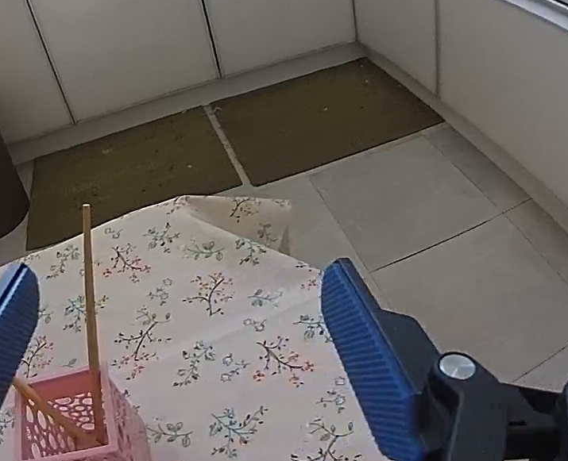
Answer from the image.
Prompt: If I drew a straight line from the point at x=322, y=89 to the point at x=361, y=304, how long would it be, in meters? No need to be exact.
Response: 1.25 meters

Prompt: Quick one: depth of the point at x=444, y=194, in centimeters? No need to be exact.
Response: 94 centimeters

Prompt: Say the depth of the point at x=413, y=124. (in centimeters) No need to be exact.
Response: 112 centimeters

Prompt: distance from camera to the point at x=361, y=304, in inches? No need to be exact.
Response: 4 inches

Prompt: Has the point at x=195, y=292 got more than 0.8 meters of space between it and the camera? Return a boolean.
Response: False

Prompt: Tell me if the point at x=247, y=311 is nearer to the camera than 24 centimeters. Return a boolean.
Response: False

